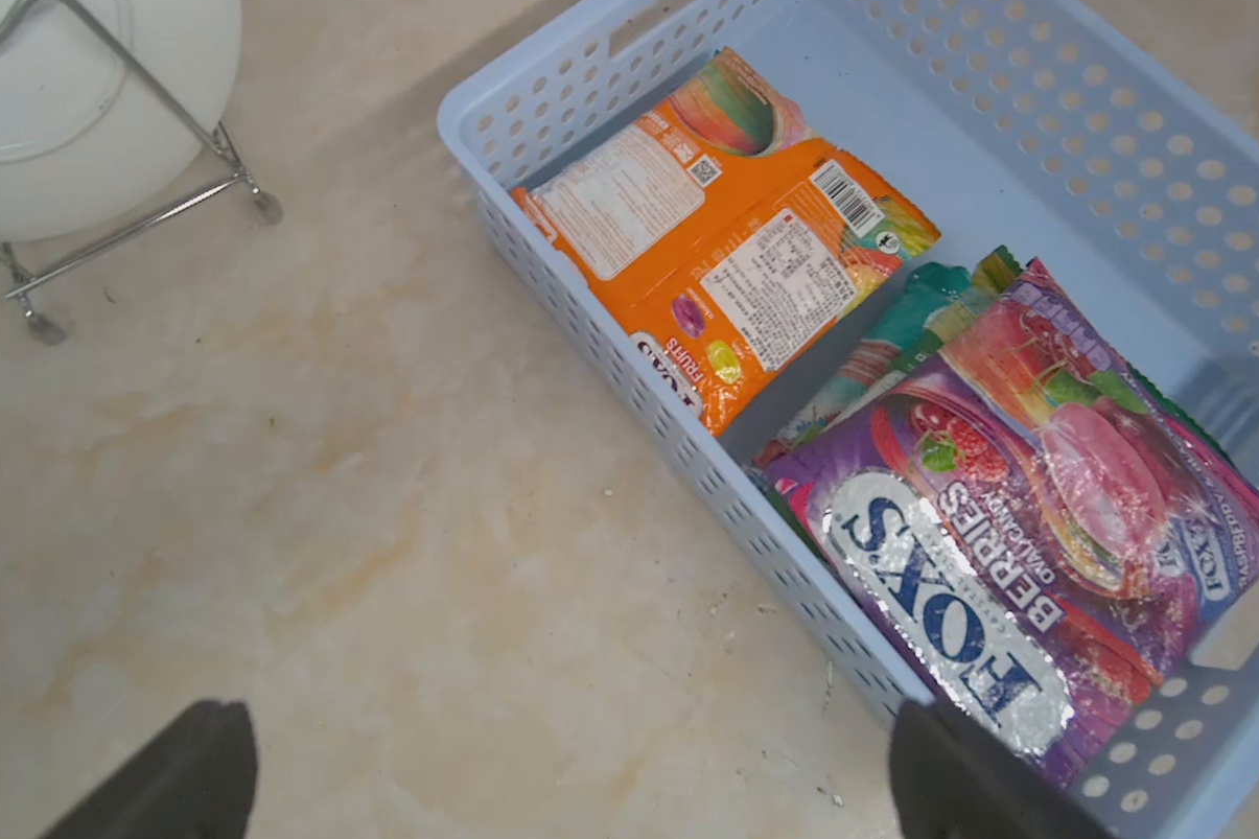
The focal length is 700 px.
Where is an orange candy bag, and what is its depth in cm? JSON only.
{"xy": [732, 230], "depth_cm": 30.5}
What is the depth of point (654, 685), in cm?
28.5
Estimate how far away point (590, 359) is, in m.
0.322
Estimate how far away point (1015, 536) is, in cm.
24.5
